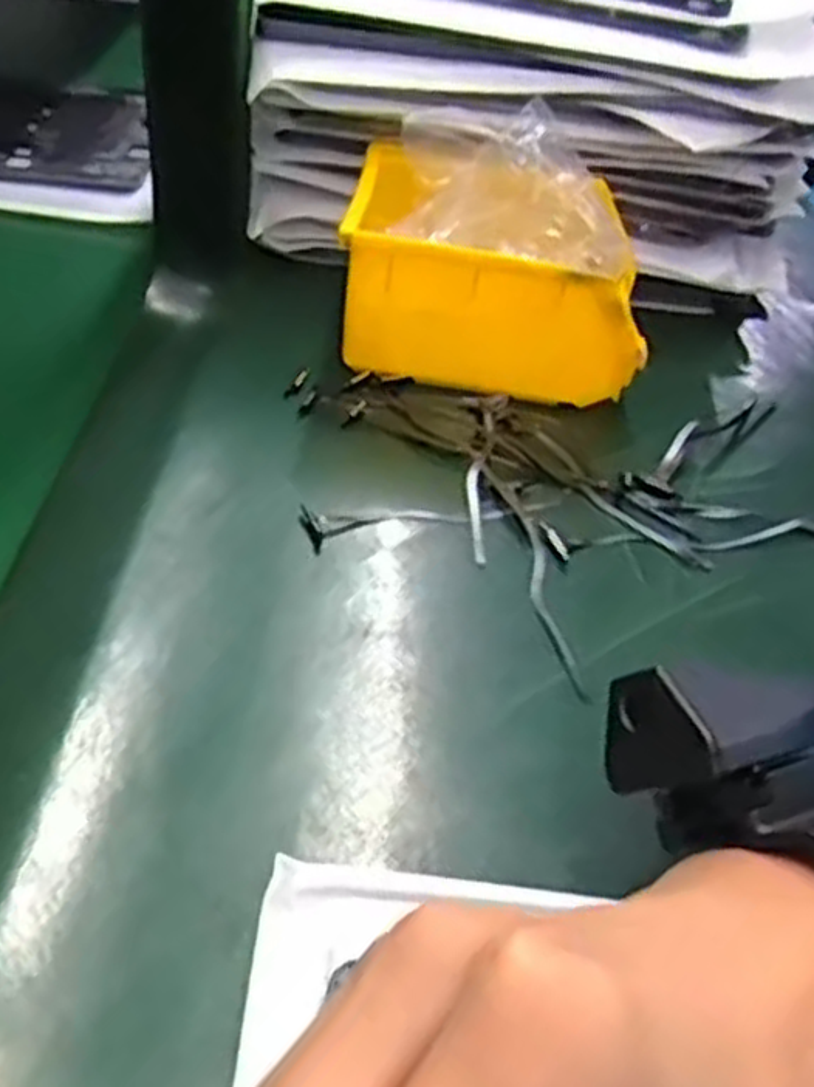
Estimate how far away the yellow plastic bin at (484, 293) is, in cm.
49.3
